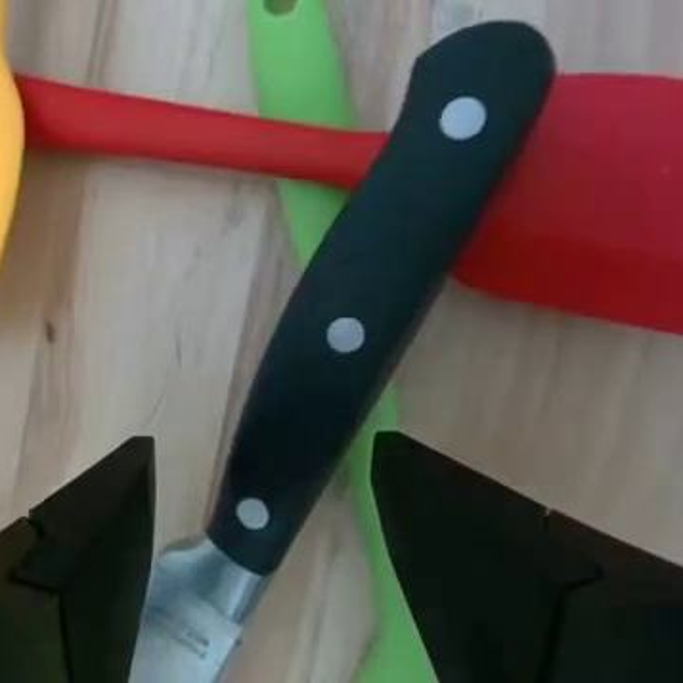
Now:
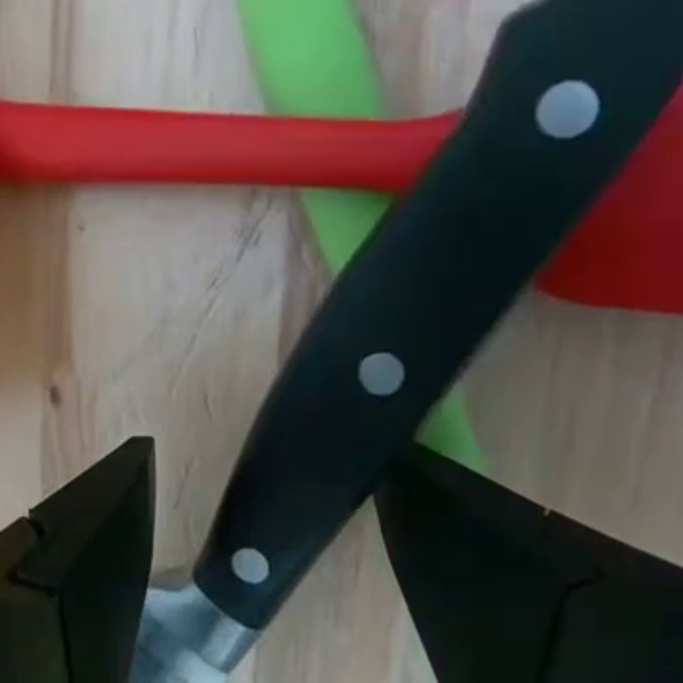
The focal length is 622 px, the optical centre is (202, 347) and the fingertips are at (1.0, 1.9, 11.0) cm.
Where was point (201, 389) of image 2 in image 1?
[177, 340]
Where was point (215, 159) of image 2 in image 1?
[212, 144]
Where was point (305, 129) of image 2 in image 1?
[288, 130]
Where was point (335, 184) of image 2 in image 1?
[308, 178]
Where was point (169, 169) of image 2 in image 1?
[174, 148]
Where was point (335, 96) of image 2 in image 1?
[314, 108]
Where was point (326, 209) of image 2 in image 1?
[297, 199]
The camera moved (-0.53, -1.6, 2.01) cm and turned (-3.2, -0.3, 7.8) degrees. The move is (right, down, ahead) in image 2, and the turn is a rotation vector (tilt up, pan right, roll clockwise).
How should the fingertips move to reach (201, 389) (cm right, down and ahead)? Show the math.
In image 1: (177, 340)
Lens distortion: small
With the camera's turn undone = (177, 340) rotated by (3.2, 0.3, -7.8) degrees = (177, 309)
Disparity in y = 309 - 389 = -80 px
Pixels from centre = 309 - 347 = -38 px
Depth = (focal length · move down - pixels from centre · move ahead) / disparity = (622 · (-1.6) - (-38) · 2.01) / (-80) = (-995.2 - (-76.38)) / (-80) = -918.82 / (-80) = 11.5 cm
Right of the camera = (x - centre x) · depth / focal length = (201 - 202) · 11.5 / 622 = 0.0 cm
Down from the camera = (y - centre y) · depth / focal length = (389 - 347) · 11.5 / 622 = 0.8 cm
From the fingertips = (right, down, depth) - fingertips = (0.0, 0.8, 11.5) - (1.0, 1.9, 11.0) = (-1.0, -1.1, 0.5) cm
Is that point where the fingertips would close? maybe
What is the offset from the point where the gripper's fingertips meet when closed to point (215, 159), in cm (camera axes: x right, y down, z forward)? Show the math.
In image 1: (212, 144)
Lens distortion: small
With the camera's turn undone = (212, 144) rotated by (3.2, 0.3, -7.8) degrees = (185, 105)
Disparity in y = 105 - 159 = -54 px
Pixels from centre = 105 - 347 = -242 px
Depth = (focal length · move down - pixels from centre · move ahead) / disparity = (622 · (-1.6) - (-242) · 2.01) / (-54) = (-995.2 - (-486.42)) / (-54) = -508.78 / (-54) = 9.4 cm
Right of the camera = (x - centre x) · depth / focal length = (215 - 202) · 9.4 / 622 = 0.2 cm
Down from the camera = (y - centre y) · depth / focal length = (159 - 347) · 9.4 / 622 = -2.8 cm
From the fingertips = (right, down, depth) - fingertips = (0.2, -2.8, 9.4) - (1.0, 1.9, 11.0) = (-0.8, -4.7, -1.6) cm
Is that point where the fingertips would close? no
